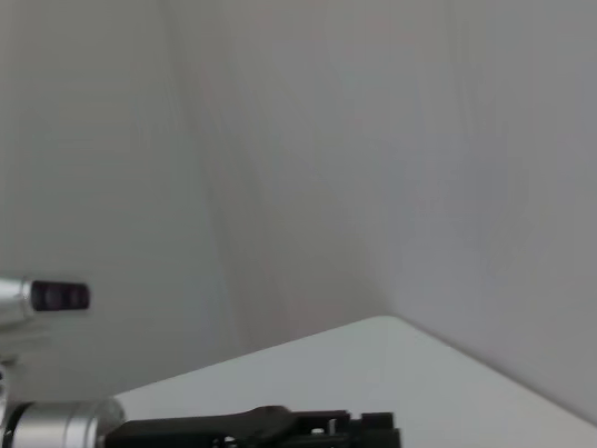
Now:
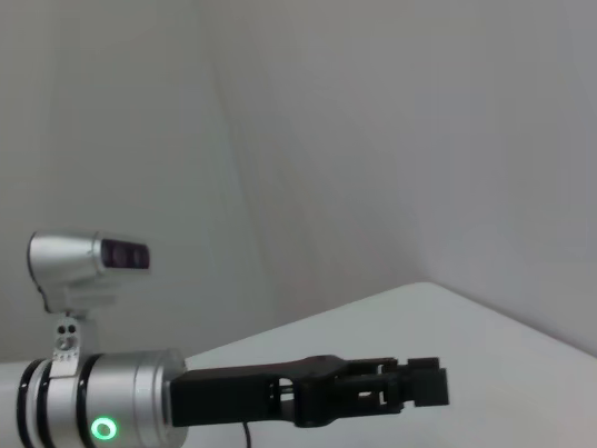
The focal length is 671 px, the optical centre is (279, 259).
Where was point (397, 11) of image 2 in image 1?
[364, 43]
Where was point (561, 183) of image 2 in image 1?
[524, 225]
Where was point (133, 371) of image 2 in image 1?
[64, 424]
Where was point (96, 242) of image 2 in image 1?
[25, 285]
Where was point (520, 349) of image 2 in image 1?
[480, 390]
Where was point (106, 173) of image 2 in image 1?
[63, 193]
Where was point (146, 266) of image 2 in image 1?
[84, 305]
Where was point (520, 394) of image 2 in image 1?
[479, 438]
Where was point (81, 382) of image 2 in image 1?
[7, 434]
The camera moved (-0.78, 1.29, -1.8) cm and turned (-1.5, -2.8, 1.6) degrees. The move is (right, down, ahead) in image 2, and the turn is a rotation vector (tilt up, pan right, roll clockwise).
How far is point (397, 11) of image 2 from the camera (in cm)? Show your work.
Same point in image 1: (364, 43)
Lens distortion: small
Without the rotation = (364, 43) rotated by (1.5, 2.8, -1.6) degrees = (392, 19)
Parallax in y = 19 − 11 = 8 px, too small to triangulate
Estimated depth ≈ 64.5 cm
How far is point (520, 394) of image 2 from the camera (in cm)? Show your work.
Same point in image 1: (479, 438)
Lens distortion: small
Without the rotation = (479, 438) rotated by (1.5, 2.8, -1.6) degrees = (519, 416)
Parallax in y = 416 − 394 = 22 px
Pixels from centre = 416 − 259 = 157 px
Depth = (focal length × move down − pixels from centre × move ahead) / parallax = (671 × 1.29 − 157 × (-1.8)) / 22 = (865.59 − (-282.6)) / 22 = 1148.19 / 22 = 52.2 cm
